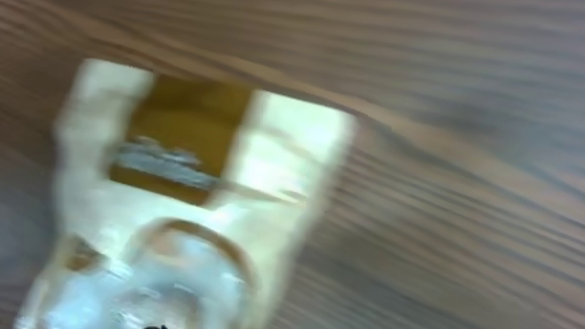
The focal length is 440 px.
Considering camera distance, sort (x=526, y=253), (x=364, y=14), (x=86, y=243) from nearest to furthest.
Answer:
(x=526, y=253), (x=364, y=14), (x=86, y=243)

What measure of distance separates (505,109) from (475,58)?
0.025m

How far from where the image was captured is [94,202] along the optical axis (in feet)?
0.741

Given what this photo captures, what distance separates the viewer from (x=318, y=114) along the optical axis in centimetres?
20.8

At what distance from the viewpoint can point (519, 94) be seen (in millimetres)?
183

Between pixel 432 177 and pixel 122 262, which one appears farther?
pixel 122 262

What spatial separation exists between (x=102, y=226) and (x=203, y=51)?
10.6cm

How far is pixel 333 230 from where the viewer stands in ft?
0.675

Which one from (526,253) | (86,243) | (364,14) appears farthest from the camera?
(86,243)

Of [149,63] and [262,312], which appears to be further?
[149,63]

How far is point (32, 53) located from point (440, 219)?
262 mm

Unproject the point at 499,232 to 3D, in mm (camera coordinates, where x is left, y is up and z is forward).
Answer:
(-87, -29, 183)

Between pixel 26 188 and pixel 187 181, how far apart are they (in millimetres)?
140

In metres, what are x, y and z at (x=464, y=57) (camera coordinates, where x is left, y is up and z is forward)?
(-0.073, 0.045, 0.190)

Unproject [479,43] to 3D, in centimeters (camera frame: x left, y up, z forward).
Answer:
(-7.9, 5.1, 18.9)

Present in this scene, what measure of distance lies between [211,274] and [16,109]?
0.595 ft

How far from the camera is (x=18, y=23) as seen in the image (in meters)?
0.279

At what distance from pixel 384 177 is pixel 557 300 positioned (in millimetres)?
85

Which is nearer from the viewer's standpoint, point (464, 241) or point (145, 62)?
point (464, 241)

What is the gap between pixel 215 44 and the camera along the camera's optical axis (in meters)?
0.231

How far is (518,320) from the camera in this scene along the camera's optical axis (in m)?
0.179

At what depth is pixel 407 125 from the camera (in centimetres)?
19.7

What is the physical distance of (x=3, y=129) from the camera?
0.922 feet
